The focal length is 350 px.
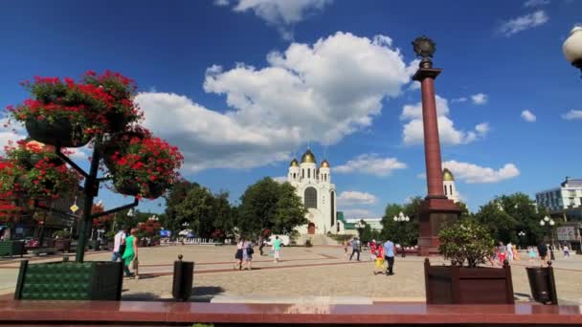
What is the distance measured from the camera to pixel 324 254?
1330 inches

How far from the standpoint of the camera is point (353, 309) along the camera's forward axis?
5047 mm

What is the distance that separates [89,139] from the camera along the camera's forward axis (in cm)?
650

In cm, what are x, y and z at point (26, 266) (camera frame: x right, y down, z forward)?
(-435, 169, 579)

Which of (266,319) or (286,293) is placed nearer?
(266,319)

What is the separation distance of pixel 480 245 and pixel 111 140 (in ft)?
25.2

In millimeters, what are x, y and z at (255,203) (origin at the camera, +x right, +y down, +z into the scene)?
(-6004, 6645, 58875)

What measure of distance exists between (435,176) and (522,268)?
27.1 ft

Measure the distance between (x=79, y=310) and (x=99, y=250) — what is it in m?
30.8

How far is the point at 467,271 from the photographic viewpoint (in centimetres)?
626

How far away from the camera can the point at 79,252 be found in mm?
6406

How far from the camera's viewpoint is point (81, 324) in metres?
4.72

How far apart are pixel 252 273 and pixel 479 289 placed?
9630 millimetres

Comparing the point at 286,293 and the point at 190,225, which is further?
the point at 190,225

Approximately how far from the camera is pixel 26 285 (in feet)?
18.5

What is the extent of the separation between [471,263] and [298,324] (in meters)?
4.49

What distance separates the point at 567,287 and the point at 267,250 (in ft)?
118

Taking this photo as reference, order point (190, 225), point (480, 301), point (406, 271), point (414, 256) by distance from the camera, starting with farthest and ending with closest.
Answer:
1. point (190, 225)
2. point (414, 256)
3. point (406, 271)
4. point (480, 301)

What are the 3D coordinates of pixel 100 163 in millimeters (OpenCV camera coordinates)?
(-3885, 10, 7160)

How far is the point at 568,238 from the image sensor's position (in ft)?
149

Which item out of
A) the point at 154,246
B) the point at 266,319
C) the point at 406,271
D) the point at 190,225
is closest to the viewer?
the point at 266,319

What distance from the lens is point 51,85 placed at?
6.15 meters

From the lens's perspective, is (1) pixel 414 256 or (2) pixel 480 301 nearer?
(2) pixel 480 301
